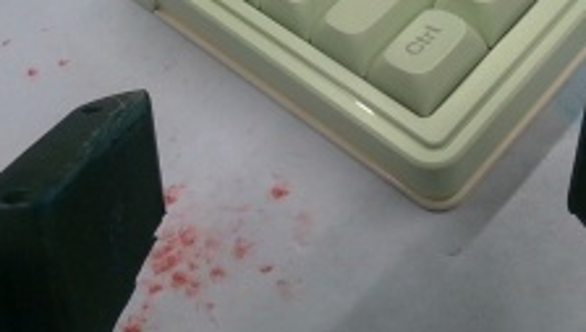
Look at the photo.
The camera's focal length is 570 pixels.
Q1. distance camera point (412,173)
1) 126 mm 2) 208 mm 3) 342 mm 4) 77 mm
A1. 1)

Q2. Looking from the camera, how much further away is point (64,37) than point (425,291)?
1) 83 mm 2) 41 mm
A2. 1)

Q3. Give the depth of point (35,69) relative to the camera.
1) 136 mm 2) 205 mm 3) 90 mm
A3. 2)

Q4. Is point (27,220) nearer than 160 mm to the camera or not?
1) Yes 2) No
A4. 1)

